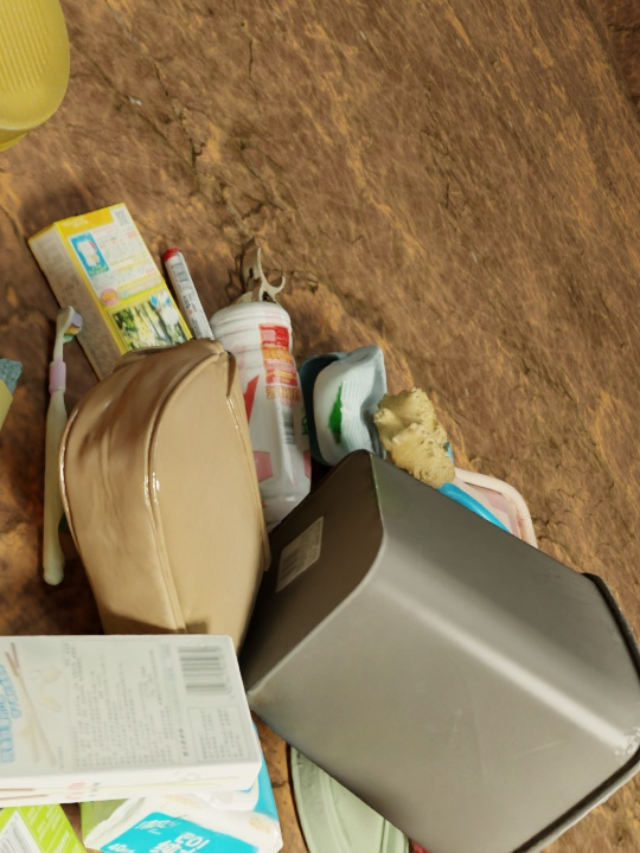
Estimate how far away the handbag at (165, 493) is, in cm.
65.6
